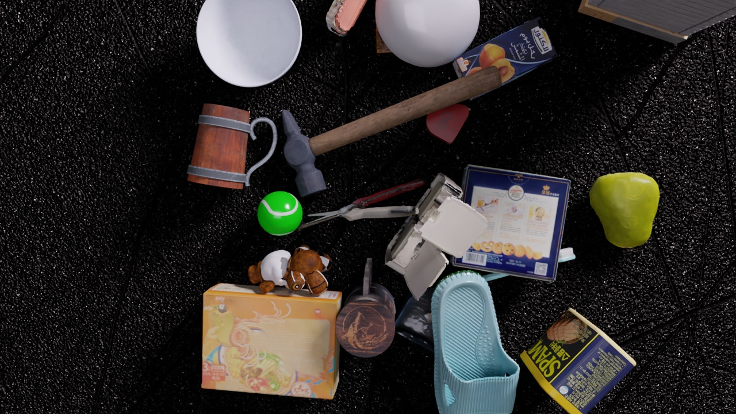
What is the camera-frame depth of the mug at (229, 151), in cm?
76.8
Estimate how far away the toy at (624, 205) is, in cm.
73.9
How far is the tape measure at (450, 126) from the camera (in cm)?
76.2
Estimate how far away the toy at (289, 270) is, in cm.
77.4
